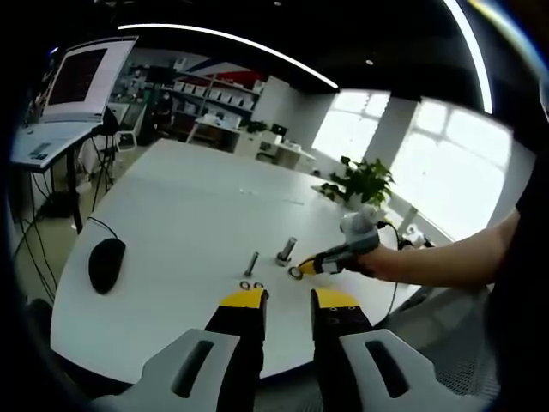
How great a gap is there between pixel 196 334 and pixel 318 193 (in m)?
1.082

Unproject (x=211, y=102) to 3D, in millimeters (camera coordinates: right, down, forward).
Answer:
(-2286, -3282, 4535)

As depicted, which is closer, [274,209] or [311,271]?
[311,271]

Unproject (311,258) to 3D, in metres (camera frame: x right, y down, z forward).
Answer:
(0.058, 0.110, 0.391)

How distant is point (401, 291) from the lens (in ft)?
1.523

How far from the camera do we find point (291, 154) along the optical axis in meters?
3.730

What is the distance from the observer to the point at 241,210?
0.544m

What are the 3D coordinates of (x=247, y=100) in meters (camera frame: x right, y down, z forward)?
(-1.212, -3.429, 4.909)

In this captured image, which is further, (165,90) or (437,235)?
(165,90)

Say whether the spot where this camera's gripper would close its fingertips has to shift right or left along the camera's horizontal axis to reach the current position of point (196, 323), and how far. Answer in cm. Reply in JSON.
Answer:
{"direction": "left", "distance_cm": 12.5}

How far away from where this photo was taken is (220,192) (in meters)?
0.591

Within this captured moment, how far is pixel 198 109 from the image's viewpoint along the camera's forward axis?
446.4 centimetres

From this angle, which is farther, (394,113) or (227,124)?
(227,124)

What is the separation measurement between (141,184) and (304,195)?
0.754m

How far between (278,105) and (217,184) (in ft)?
18.822

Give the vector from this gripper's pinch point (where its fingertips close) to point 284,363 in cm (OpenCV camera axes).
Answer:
(0.0, 17.3, 6.9)

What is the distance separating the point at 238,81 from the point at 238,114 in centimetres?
116.4

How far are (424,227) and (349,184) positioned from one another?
5.881 ft

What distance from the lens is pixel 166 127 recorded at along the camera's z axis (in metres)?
3.646

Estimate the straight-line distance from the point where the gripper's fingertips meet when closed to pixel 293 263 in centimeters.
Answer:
30.8

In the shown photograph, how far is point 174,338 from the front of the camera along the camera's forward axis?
0.161 meters

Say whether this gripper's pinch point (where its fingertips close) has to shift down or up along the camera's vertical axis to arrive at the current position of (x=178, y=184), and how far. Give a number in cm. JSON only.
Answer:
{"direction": "up", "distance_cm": 13.4}

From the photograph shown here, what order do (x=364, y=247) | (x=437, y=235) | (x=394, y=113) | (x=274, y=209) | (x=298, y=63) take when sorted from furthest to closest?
(x=298, y=63) → (x=394, y=113) → (x=437, y=235) → (x=274, y=209) → (x=364, y=247)

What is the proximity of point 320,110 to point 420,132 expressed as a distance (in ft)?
10.015

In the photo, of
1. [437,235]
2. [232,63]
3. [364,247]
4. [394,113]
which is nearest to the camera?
[364,247]

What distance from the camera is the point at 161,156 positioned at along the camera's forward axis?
65.6 centimetres

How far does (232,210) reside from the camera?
52.2cm
